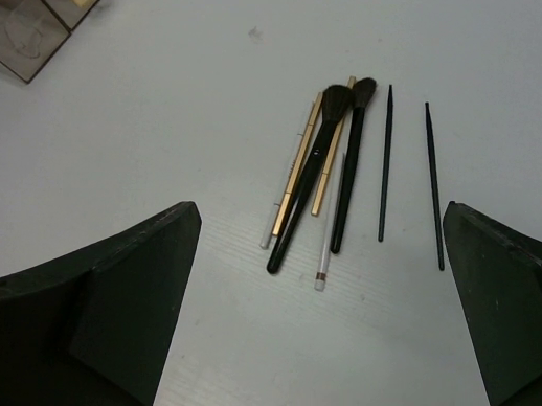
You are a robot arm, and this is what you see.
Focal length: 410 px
In a horizontally flipped copy of this image, which side of the slim black brush at x=428, y=117 would the white pencil at x=333, y=197 be on, right or left?
right
After rotating the image 360 degrees, does the white pencil at x=333, y=197 appear to the left of the slim black brush at x=428, y=117?
yes
